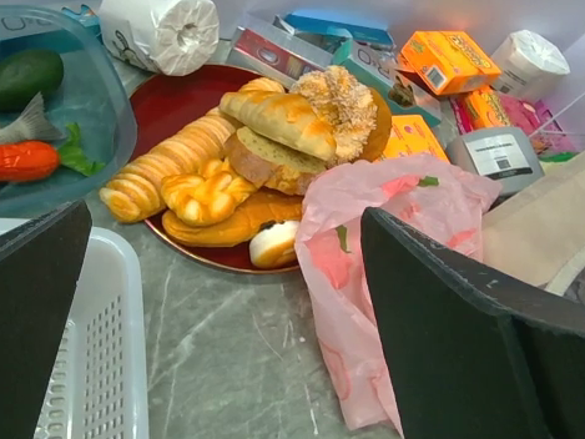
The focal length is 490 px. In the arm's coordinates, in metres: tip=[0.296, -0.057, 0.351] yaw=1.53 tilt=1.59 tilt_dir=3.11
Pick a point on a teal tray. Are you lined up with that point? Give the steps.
Teal tray: at (94, 80)
Where the gripper would land if lowered vertically: (112, 411)
Offset right in the picture ≈ -0.081 m
Offset up in the picture ≈ 0.333 m
Picture right, in the arm's axes = (cos(yaw), sin(yaw)) = (cos(1.53), sin(1.53)) = (0.041, 0.999)
Picture up, in the arm's axes = (-sin(yaw), cos(yaw)) = (-0.999, 0.041)
Move = offset right · picture right + offset up · picture up = -0.081 · (0.041, 0.999) + 0.333 · (-0.999, 0.041) = (-0.336, -0.067) m
Target = tip + move = (0.296, -0.057) + (-0.336, -0.067) = (-0.040, -0.124) m
Length of the move = √((-0.336)² + (-0.067)²) = 0.343 m
Lined up (within 0.02 m)? 0.343 ≥ 0.02, so no
